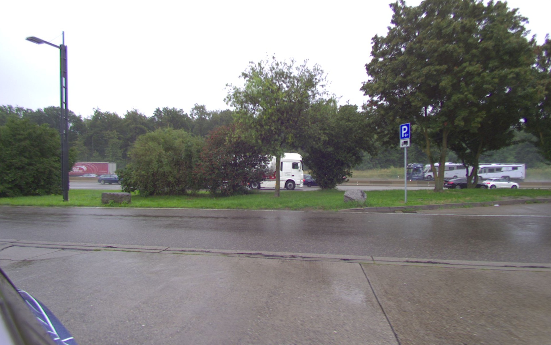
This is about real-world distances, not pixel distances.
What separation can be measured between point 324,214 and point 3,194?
21346 millimetres

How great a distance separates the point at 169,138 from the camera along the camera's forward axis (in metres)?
17.7

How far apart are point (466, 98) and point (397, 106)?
3.77 metres

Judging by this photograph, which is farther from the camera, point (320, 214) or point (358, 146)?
point (358, 146)

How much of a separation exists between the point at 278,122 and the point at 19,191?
719 inches

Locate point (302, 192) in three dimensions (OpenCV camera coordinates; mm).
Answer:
(1818, 1212, 16933)

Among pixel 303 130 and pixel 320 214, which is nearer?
pixel 320 214

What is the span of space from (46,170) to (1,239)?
15652 mm

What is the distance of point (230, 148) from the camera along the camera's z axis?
16746 mm

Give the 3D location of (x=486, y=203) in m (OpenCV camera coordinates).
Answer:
(8.59, 1.25, 11.41)

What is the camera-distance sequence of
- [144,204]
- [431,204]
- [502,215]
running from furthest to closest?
1. [144,204]
2. [431,204]
3. [502,215]

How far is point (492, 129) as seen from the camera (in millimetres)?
15902

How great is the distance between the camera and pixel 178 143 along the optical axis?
16.1 m

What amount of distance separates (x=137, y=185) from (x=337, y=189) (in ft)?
41.3

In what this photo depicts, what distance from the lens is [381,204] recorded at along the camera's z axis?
37.0 feet

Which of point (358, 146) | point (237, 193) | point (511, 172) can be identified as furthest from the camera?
point (511, 172)

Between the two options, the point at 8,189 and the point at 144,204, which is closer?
the point at 144,204

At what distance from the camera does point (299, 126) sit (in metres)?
14.1

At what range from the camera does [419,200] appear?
11717mm

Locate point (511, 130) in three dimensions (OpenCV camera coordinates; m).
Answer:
(14.23, -2.39, 16.95)

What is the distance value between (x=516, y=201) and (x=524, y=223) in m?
4.91

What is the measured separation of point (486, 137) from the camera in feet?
59.6

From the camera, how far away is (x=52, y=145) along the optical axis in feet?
66.6
